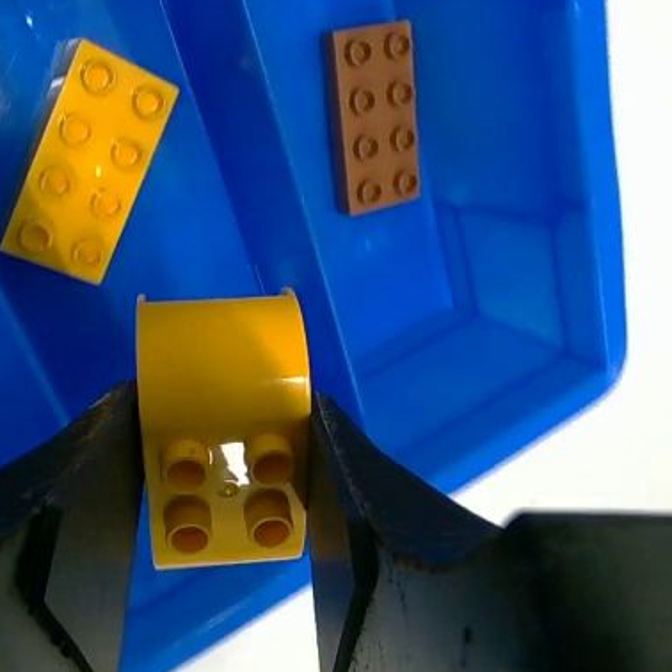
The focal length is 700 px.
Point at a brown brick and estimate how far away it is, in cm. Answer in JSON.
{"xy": [368, 59], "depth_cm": 23.5}
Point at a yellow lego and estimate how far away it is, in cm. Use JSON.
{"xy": [112, 109], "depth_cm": 19.7}
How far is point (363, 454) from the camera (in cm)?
10.5
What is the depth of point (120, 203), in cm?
20.5
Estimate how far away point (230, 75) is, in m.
0.196
